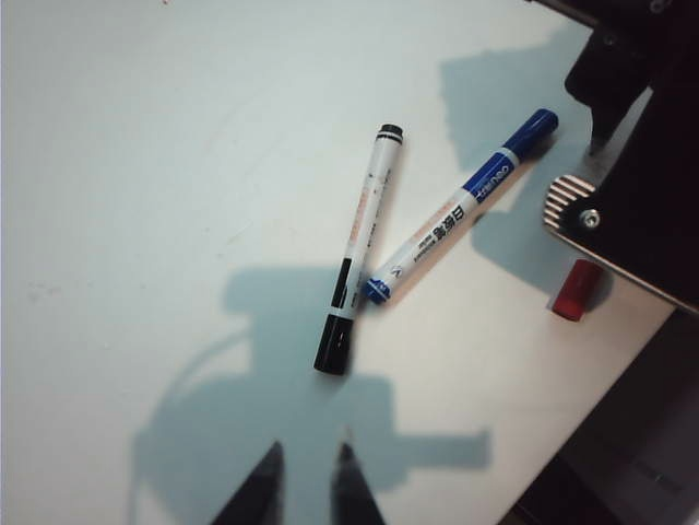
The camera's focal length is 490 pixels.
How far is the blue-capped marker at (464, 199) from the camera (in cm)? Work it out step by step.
Actual size ≈ 14.5 cm
Edge pixels: (369, 298), (551, 112)
Size in the image = √((551 - 369)² + (298 - 112)²) = 260 px
Distance = focal length × actual size / size in the image = 490 × 14.5 / 260 = 27.3 cm
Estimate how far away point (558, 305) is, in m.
0.270
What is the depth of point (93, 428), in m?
0.290
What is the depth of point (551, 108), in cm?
29.2
